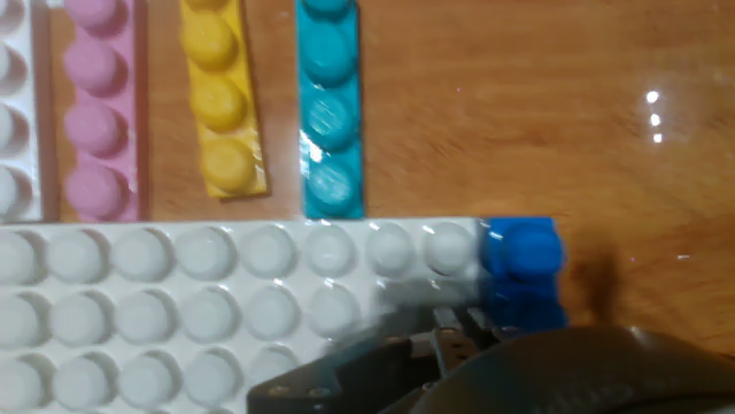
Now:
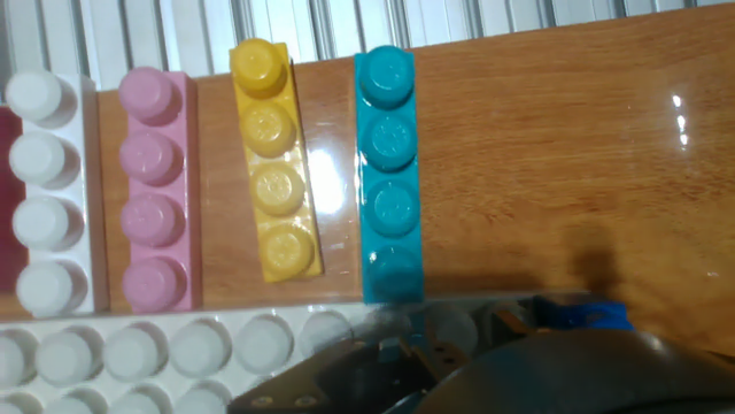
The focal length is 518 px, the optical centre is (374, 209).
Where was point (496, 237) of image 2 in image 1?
[441, 165]
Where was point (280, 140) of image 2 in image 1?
[221, 54]
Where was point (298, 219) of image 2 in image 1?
[239, 133]
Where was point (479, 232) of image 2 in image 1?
[424, 160]
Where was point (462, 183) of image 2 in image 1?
[409, 111]
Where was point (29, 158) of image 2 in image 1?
out of view
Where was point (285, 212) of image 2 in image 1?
[226, 125]
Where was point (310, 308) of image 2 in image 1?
[253, 224]
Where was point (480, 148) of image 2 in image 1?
[428, 77]
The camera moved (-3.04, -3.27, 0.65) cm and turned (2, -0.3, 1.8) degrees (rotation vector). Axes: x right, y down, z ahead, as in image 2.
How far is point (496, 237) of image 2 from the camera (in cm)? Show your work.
In image 1: (441, 165)
Lens distortion: small
With the camera's turn undone = (441, 165) rotated by (-2, 0.3, -1.8) degrees = (442, 181)
Disparity in y = 181 - 237 = -56 px
Pixels from centre = 181 - 209 = -28 px
Depth = (focal length * move down - pixels from centre * move ahead) / disparity = (518 * (-3.27) - (-28) * 0.65) / (-56) = (-1693.86 - (-18.2)) / (-56) = -1675.66 / (-56) = 29.9 cm
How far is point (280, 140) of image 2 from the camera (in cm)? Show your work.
In image 1: (221, 54)
Lens distortion: small
With the camera's turn undone = (221, 54) rotated by (-2, 0.3, -1.8) degrees = (221, 78)
Disparity in y = 78 - 140 = -62 px
Pixels from centre = 78 - 209 = -131 px
Depth = (focal length * move down - pixels from centre * move ahead) / disparity = (518 * (-3.27) - (-131) * 0.65) / (-62) = (-1693.86 - (-85.15)) / (-62) = -1608.71 / (-62) = 25.9 cm
